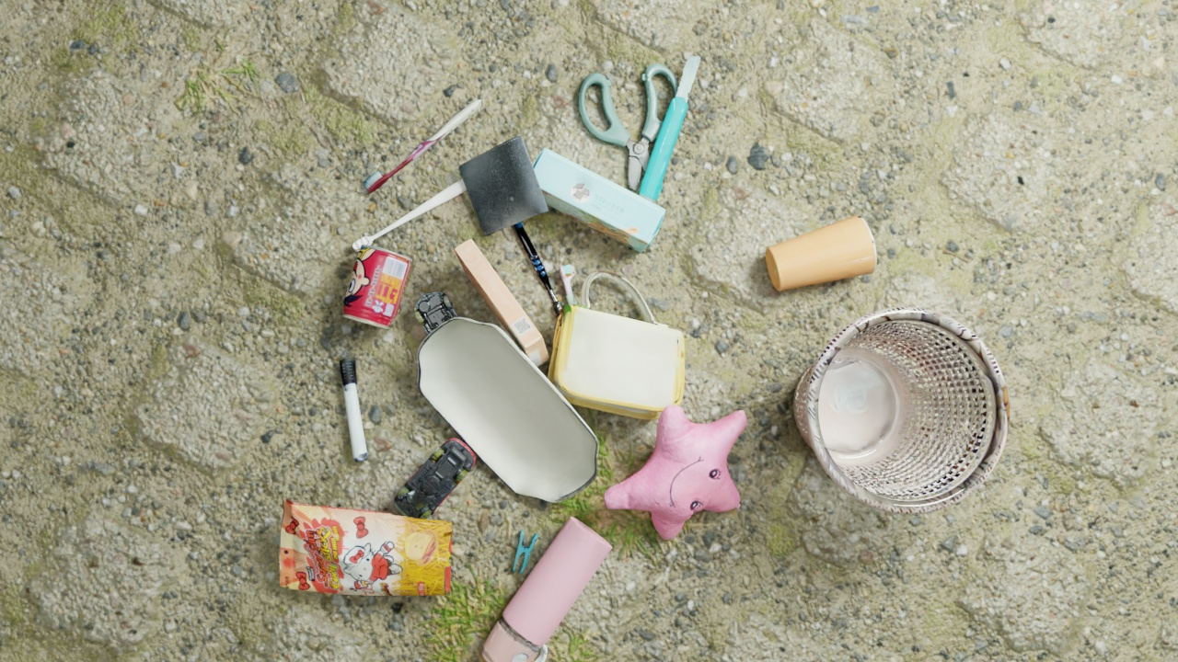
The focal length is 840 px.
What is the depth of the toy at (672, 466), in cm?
104.6
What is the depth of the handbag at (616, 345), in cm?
106.0
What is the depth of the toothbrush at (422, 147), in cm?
108.7
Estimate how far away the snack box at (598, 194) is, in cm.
106.5
